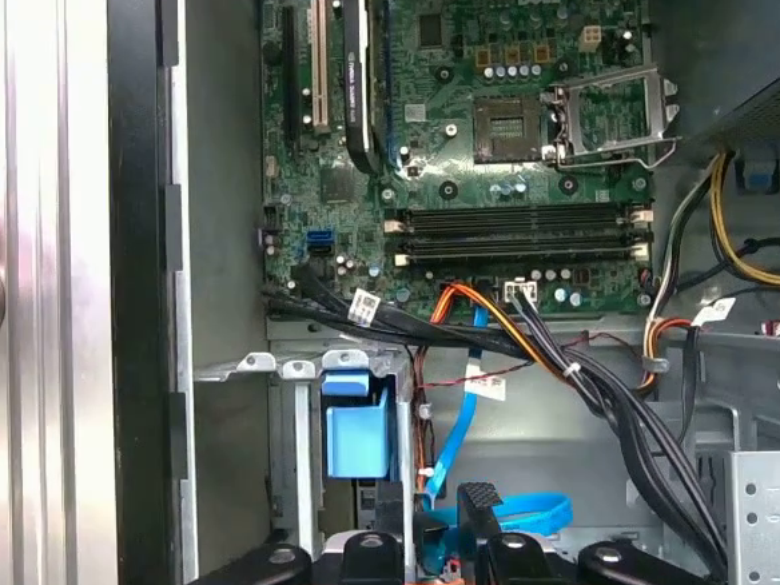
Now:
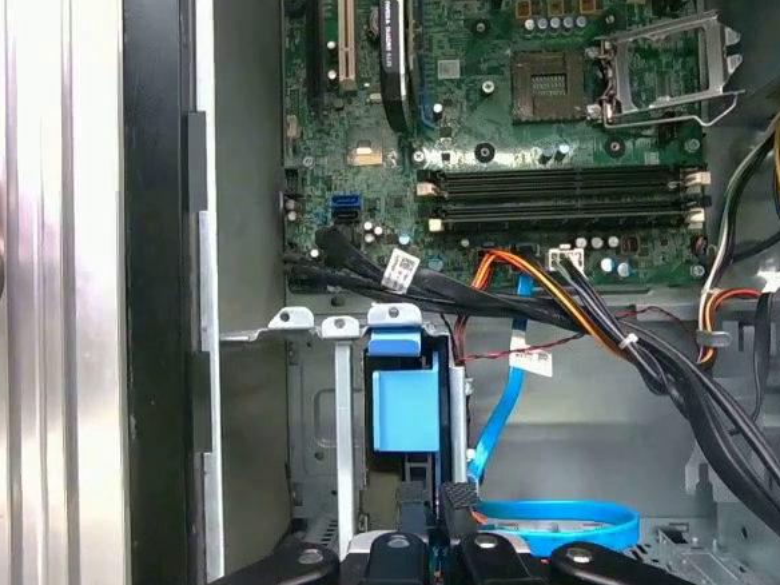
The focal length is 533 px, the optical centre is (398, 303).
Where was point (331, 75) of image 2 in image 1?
[306, 120]
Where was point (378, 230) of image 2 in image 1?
[350, 263]
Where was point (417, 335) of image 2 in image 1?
[365, 377]
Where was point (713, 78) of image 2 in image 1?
[654, 125]
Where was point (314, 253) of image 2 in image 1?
[291, 284]
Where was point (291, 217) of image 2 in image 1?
[270, 251]
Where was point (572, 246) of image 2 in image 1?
[526, 279]
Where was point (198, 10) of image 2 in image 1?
[173, 95]
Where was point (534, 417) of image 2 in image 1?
[495, 434]
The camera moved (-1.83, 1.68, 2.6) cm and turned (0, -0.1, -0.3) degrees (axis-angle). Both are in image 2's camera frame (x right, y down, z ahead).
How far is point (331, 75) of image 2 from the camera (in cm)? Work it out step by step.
Same point in image 1: (306, 120)
Lens distortion: small
With the camera's turn undone = (306, 120) rotated by (0, 0.1, 0.3) degrees = (308, 120)
Parallax in y = 120 − 75 = 45 px
Pixels from centre = 120 − 303 = -183 px
Depth = (focal length × move down − pixels from centre × move ahead) / parallax = (533 × 1.68 − (-183) × 2.6) / 45 = (895.44 − (-475.8)) / 45 = 1371.24 / 45 = 30.5 cm
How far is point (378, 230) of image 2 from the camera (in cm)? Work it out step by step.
Same point in image 1: (350, 263)
Lens distortion: small
With the camera's turn undone = (350, 263) rotated by (0, 0.1, 0.3) degrees = (351, 263)
Parallax in y = 263 − 230 = 33 px
Pixels from centre = 263 − 303 = -40 px
Depth = (focal length × move down − pixels from centre × move ahead) / parallax = (533 × 1.68 − (-40) × 2.6) / 33 = (895.44 − (-104)) / 33 = 999.44 / 33 = 30.3 cm
